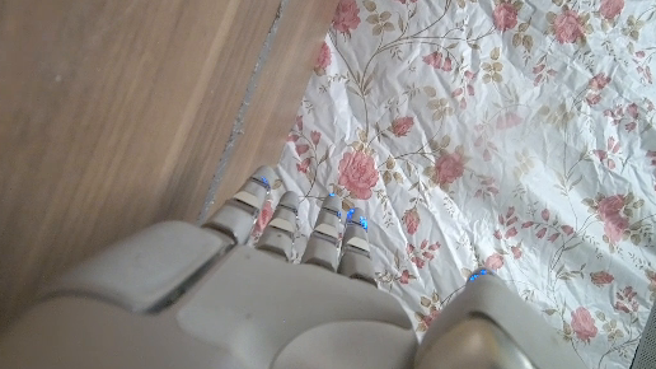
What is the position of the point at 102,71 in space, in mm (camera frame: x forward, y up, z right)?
(111, 37, -79)

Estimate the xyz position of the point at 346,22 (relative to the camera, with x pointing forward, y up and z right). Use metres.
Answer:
(0.528, 0.271, 0.037)

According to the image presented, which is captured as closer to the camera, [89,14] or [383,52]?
[89,14]

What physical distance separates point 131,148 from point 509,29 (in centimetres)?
62.1

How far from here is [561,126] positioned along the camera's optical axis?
0.520 metres

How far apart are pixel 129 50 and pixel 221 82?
8.4cm

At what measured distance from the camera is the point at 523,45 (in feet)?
1.685

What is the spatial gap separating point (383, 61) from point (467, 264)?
15.12 inches

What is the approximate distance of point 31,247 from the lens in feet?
0.353

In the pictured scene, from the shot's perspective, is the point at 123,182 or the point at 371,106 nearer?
the point at 123,182

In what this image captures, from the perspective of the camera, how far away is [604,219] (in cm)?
53.0

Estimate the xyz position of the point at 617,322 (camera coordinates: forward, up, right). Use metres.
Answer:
(0.529, -0.264, 0.601)

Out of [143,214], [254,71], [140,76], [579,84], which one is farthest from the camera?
[579,84]

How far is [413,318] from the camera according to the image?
1.699ft

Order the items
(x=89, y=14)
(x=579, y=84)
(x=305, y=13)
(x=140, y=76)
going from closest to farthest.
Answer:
(x=89, y=14) → (x=140, y=76) → (x=305, y=13) → (x=579, y=84)

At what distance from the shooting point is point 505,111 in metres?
0.521

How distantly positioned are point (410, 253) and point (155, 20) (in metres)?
0.484

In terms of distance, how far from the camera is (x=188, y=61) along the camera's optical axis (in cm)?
15.7

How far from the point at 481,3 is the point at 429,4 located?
0.320 feet

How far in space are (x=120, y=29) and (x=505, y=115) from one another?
1.923 ft

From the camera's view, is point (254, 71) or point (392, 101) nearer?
point (254, 71)

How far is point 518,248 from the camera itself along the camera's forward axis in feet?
1.740

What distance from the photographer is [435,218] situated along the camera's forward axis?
0.523 m
